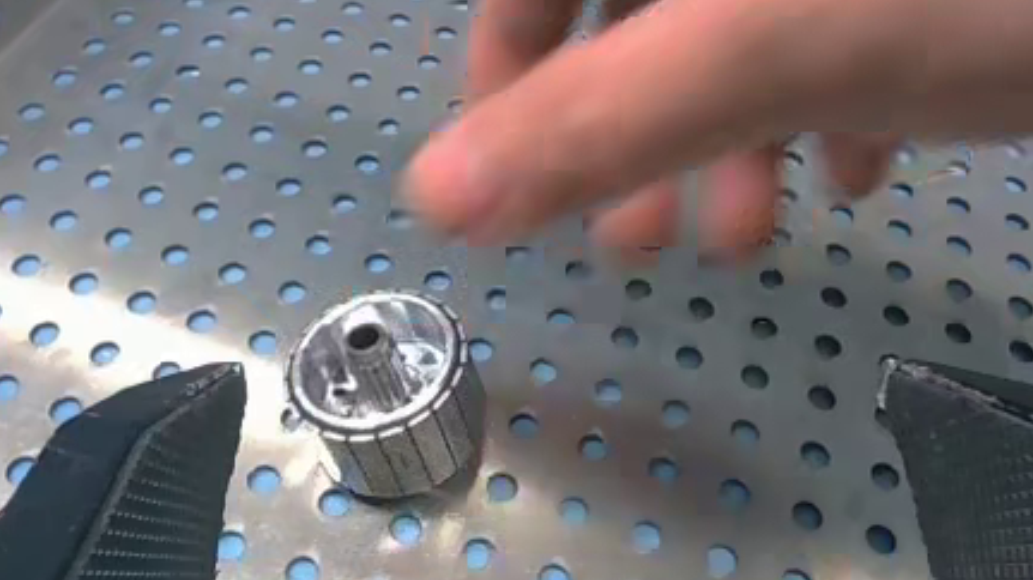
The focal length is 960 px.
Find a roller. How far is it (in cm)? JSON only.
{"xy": [387, 391], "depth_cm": 18.4}
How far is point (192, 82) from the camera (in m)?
0.280
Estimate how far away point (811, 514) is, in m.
0.209
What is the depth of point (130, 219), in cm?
24.6
